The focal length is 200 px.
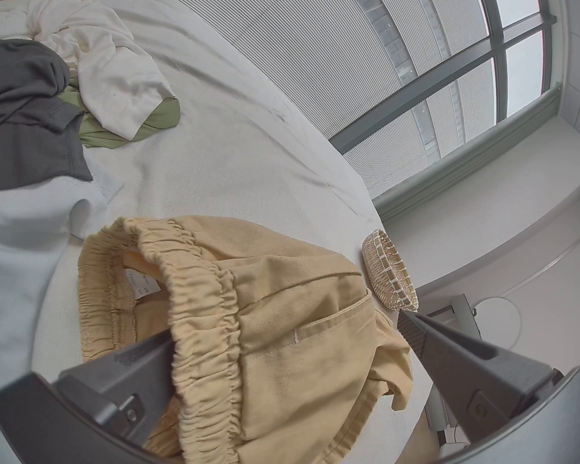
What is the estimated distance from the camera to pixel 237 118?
38.0 cm

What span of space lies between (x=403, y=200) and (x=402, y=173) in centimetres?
27.3

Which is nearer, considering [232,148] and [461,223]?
[232,148]

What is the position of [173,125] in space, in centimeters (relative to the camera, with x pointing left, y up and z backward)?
(16.7, 14.6, -23.4)

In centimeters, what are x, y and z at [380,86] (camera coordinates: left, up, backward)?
(-60.2, 96.8, -104.6)

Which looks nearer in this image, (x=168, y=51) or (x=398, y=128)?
(x=168, y=51)

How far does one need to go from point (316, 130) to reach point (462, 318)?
2311 mm

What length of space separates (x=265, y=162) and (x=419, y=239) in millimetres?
1895

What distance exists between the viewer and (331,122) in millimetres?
1251

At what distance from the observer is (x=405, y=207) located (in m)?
1.76

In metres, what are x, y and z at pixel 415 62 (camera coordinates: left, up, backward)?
(-0.829, 1.114, -0.886)

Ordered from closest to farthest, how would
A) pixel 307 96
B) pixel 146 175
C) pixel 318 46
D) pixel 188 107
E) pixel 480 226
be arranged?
pixel 146 175 < pixel 188 107 < pixel 318 46 < pixel 307 96 < pixel 480 226

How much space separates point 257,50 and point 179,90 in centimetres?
89.3

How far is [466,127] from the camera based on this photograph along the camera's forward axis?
47.05 inches

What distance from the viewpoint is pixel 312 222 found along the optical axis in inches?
16.73

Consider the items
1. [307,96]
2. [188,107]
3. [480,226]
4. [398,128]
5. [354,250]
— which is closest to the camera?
[188,107]

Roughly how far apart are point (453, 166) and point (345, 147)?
1091 millimetres

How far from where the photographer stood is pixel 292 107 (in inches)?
35.86

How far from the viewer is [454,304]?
1.67m

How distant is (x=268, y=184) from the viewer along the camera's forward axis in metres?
0.36

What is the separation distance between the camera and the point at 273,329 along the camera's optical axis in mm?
89

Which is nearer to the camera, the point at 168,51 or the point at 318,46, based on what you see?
the point at 168,51

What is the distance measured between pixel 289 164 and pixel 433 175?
5.448ft
